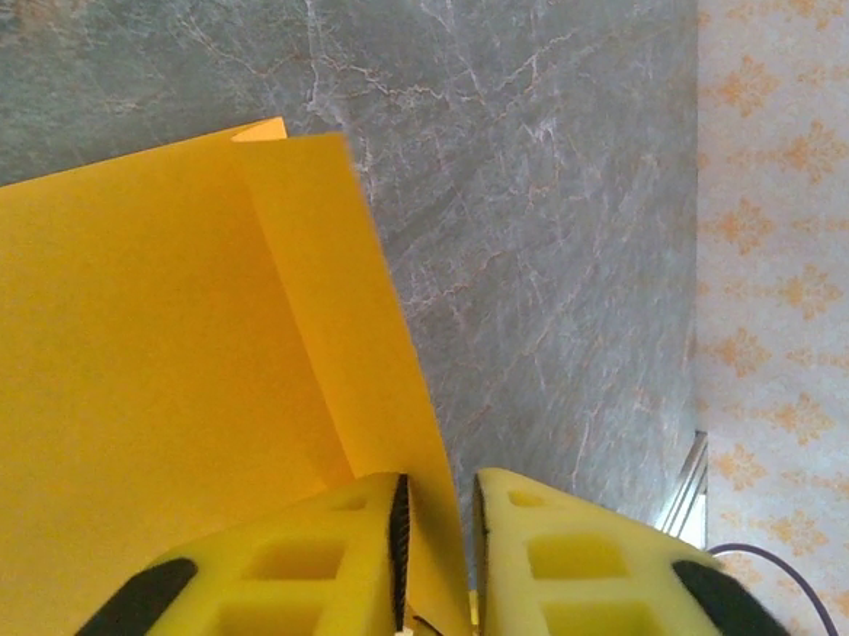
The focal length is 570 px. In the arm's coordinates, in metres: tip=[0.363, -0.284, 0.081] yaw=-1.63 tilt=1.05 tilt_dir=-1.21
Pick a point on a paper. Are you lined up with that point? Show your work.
Paper: at (198, 363)
Going straight down, the gripper lands at: (235, 442)
Offset right in the image ≈ -0.007 m
Offset up in the image ≈ 0.019 m
Image right, in the arm's axes = (cos(yaw), sin(yaw)) = (cos(-1.63), sin(-1.63)) = (-0.059, -0.998)
Image up, in the arm's axes = (-sin(yaw), cos(yaw)) = (0.998, -0.059)
Move = offset right × image right + offset up × image up = -0.007 × (-0.059, -0.998) + 0.019 × (0.998, -0.059) = (0.019, 0.006) m
Target = tip + move = (0.363, -0.284) + (0.019, 0.006) = (0.382, -0.278) m
Distance to move = √(0.019² + 0.006²) = 0.01992 m
Lined up (within 0.02 m)? 0.01992 < 0.02, so yes
